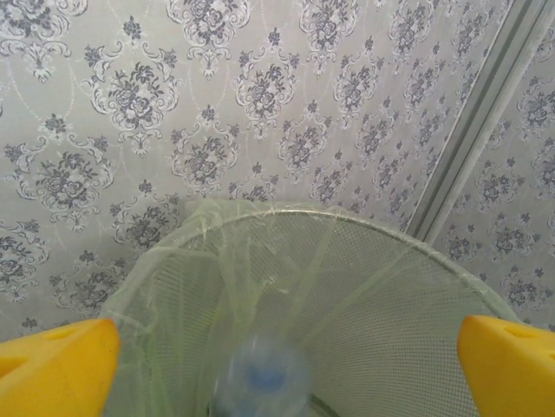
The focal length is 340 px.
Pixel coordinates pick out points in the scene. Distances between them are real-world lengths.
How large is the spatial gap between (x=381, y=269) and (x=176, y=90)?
0.23m

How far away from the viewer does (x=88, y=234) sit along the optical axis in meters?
0.30

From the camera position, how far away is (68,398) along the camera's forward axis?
74mm

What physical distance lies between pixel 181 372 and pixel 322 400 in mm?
217

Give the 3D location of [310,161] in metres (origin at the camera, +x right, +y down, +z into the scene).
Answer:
(0.035, -0.057, 0.406)

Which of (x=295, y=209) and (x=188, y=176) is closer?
(x=295, y=209)

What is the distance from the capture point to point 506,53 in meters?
0.46

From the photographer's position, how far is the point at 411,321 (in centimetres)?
29.9

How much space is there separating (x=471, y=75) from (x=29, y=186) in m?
0.55

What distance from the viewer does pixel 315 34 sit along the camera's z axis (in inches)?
12.32

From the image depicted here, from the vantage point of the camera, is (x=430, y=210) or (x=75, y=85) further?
(x=430, y=210)

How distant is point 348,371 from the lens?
14.81 inches

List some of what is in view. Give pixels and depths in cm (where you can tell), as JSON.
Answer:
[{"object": "blurred clear bottle", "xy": [260, 380]}, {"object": "liner bag", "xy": [217, 287], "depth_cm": 27.9}]

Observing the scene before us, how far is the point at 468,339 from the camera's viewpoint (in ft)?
0.29

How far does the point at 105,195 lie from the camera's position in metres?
0.29

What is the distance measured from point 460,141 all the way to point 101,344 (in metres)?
0.58

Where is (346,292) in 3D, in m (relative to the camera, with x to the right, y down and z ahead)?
(0.063, 0.082, 0.334)
